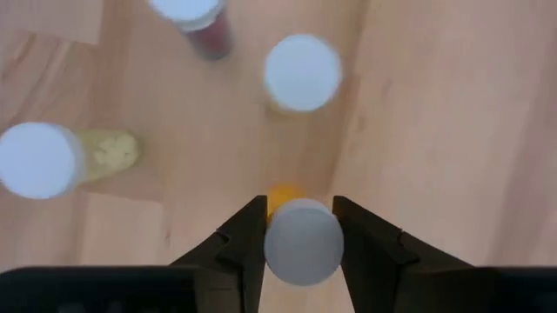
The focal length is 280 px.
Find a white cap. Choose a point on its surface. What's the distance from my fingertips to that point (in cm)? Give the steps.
Where the fingertips would meet: pixel (303, 206), depth ≈ 10.9 cm
White cap: pixel (41, 150), depth ≈ 9.5 cm
Forward = object depth - fingertip depth = 9.5 - 10.9 = -1.4 cm
Right of the fingertips ≈ -9.1 cm
Down from the fingertips ≈ -2.1 cm
Straight-line distance = √(forward² + right² + down²) = √((-1.4)² + (-9.1)² + (-2.1)²) = 9.4 cm
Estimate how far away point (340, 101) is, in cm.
16.2
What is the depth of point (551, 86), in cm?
17.0
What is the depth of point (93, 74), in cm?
15.1
